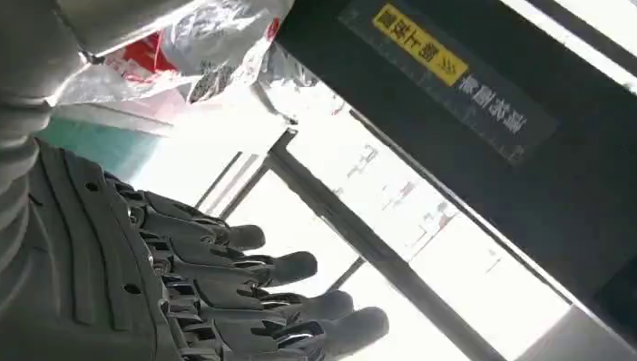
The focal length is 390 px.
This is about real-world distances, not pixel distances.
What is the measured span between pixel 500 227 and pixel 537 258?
0.04 metres

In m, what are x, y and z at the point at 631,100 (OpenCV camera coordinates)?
(0.242, -0.062, 0.311)

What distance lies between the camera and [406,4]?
13.79 inches

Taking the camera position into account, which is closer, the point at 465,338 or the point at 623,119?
the point at 623,119

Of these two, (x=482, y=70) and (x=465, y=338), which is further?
(x=465, y=338)

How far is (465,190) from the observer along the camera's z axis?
33.2cm

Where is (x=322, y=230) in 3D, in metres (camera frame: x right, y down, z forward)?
(0.029, 0.397, 3.110)

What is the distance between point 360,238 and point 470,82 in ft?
8.98

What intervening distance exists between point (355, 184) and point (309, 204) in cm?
39.6

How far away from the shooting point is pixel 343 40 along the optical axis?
36.1 centimetres

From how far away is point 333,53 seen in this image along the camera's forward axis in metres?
0.36

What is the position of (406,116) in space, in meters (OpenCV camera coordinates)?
(0.077, -0.056, 0.345)

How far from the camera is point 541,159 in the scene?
0.32 metres

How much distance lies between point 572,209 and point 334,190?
9.396ft

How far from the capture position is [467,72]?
0.34 meters

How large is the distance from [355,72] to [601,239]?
24.0 cm

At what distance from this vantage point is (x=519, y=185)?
32.5cm

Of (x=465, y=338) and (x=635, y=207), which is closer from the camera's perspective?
(x=635, y=207)

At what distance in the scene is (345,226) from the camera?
3.04m

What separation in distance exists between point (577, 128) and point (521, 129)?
41mm

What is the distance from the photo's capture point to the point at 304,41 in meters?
0.37
